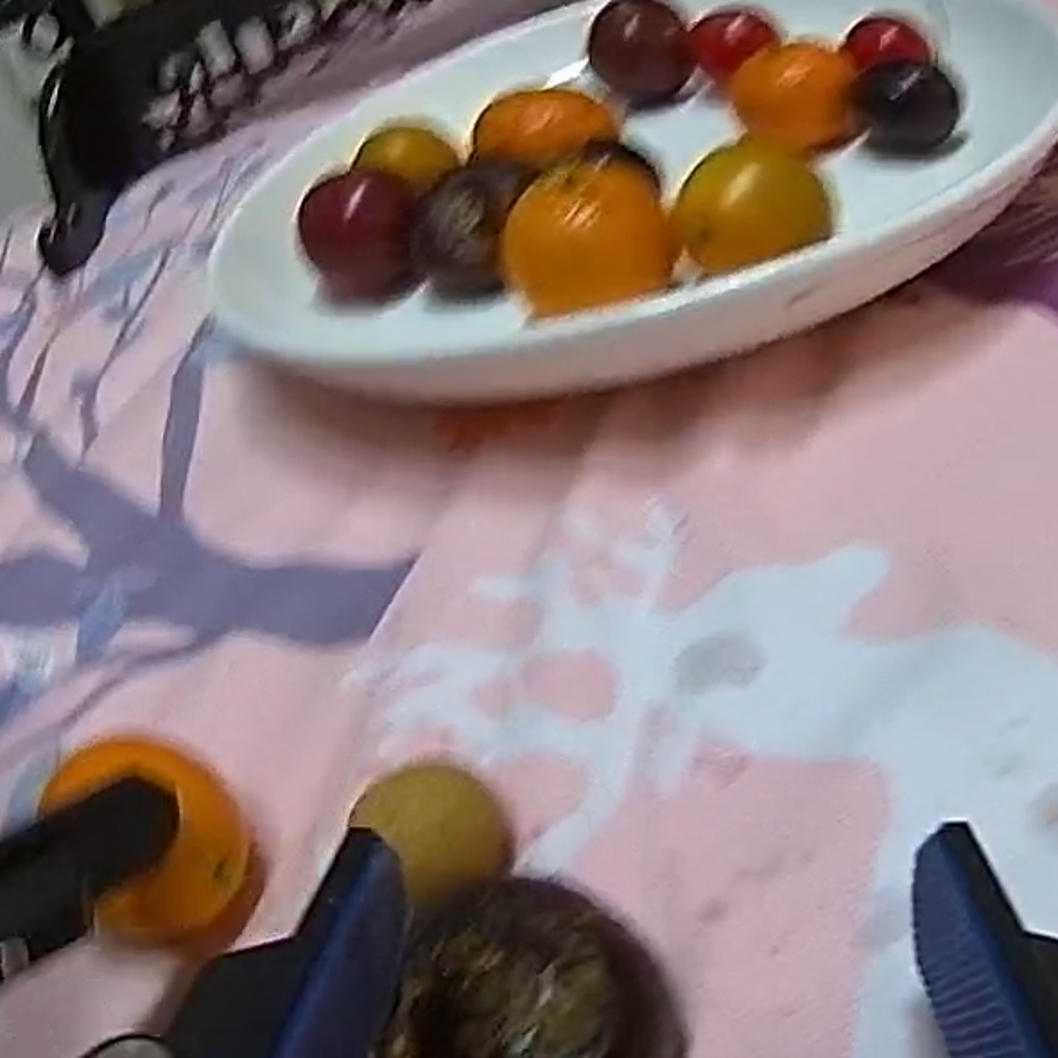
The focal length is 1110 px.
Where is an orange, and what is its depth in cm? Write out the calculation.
Pixel: (585, 237)
Endpoints: (502, 250), (666, 217)
Size in pixels = sqrt((666 - 502)^2 + (250 - 217)^2) = 167 px
Physical size: about 3.8 cm
Depth = focal length * physical size / size in pixels = 1110 * 3.8 / 167 = 25.3 cm
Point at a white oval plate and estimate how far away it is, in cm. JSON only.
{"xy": [1014, 58], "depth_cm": 28.1}
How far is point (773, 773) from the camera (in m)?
0.170
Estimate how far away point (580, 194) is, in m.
0.237
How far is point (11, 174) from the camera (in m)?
1.216
